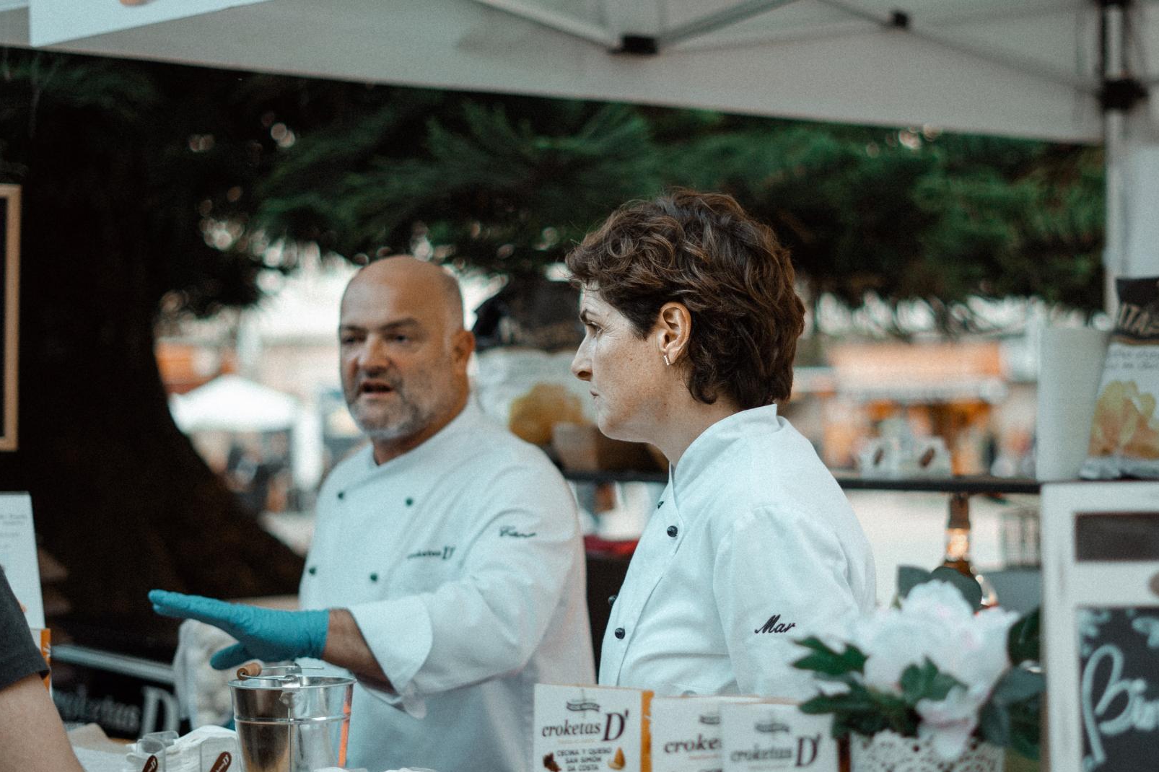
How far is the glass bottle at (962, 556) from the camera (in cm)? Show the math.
Opposite edges: (952, 493), (984, 607)
True span ~ 25.8 cm
Apparent span = sqrt((984 - 952)**2 + (607 - 493)**2) = 118 px
Focal length ~ 1510 px
Depth = focal length * true span / apparent span = 1510 * 25.8 / 118 = 330.2 cm
